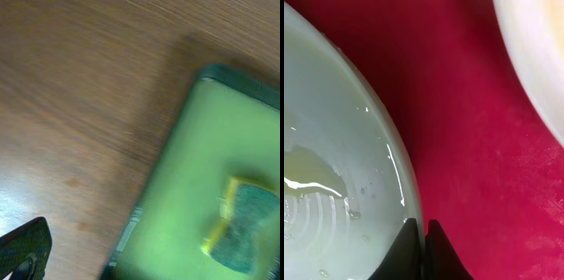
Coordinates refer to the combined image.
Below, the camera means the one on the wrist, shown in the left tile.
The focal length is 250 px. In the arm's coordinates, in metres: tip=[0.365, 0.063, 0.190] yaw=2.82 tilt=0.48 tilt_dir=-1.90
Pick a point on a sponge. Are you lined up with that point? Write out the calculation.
Sponge: at (245, 221)
Where the gripper would land: (174, 174)
Offset right in the image ~ 0.076 m
Offset up in the image ~ -0.046 m
Image right, in the arm's axes = (cos(yaw), sin(yaw)) = (cos(2.82), sin(2.82)) = (-0.949, 0.316)
Image up, in the arm's axes = (-sin(yaw), cos(yaw)) = (-0.316, -0.949)
Move = offset right * image right + offset up * image up = 0.076 * (-0.949, 0.316) + (-0.046) * (-0.316, -0.949) = (-0.058, 0.068) m
Target = tip + move = (0.365, 0.063) + (-0.058, 0.068) = (0.307, 0.131) m
Distance to move = sqrt((-0.058)**2 + 0.068**2) = 0.089 m
Lined up (within 0.02 m)? 0.089 >= 0.02, so no
